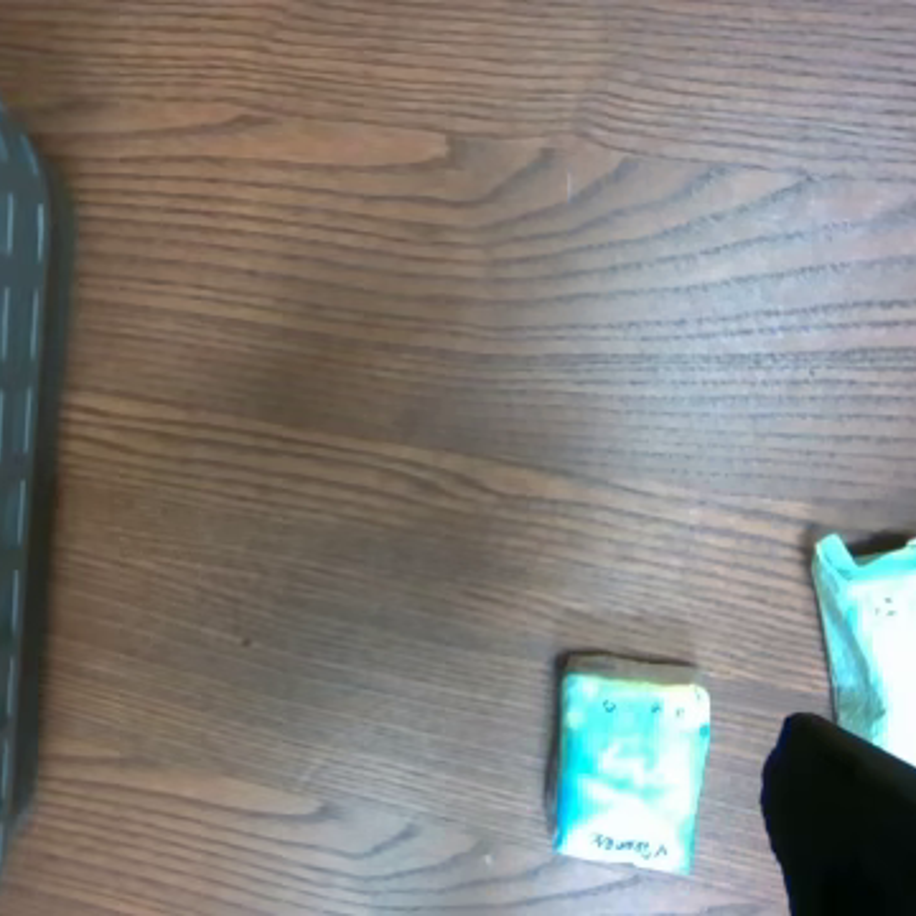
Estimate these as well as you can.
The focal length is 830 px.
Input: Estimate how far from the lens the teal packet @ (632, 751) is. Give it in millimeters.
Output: I'd estimate 306 millimeters.
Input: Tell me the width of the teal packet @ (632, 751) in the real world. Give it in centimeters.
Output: My estimate is 5.2 centimeters.
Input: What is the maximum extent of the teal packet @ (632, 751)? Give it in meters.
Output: Somewhere around 0.076 meters.
